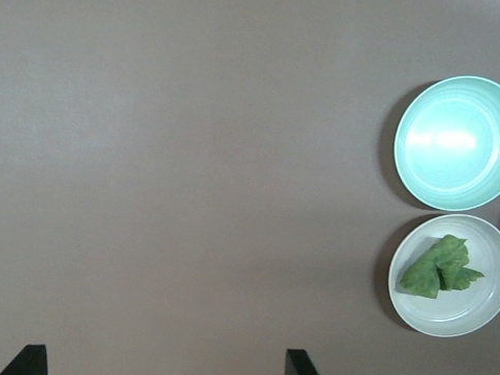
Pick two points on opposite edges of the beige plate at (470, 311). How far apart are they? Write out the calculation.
Actual span ≈ 19.9 cm
Edge pixels: (451, 214), (451, 336)
Span in pixels = 336 − 214 = 122 px
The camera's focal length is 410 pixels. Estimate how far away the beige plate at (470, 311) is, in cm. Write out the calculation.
Depth = focal length × actual span ÷ span in pixels = 410 × 19.9 ÷ 122 = 66.9 cm
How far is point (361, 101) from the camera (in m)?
0.614
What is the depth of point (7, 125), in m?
0.615
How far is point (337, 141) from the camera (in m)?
0.622
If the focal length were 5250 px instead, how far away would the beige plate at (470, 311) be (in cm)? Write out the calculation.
Depth = focal length × actual span ÷ span in pixels = 5250 × 19.9 ÷ 122 = 856.4 cm
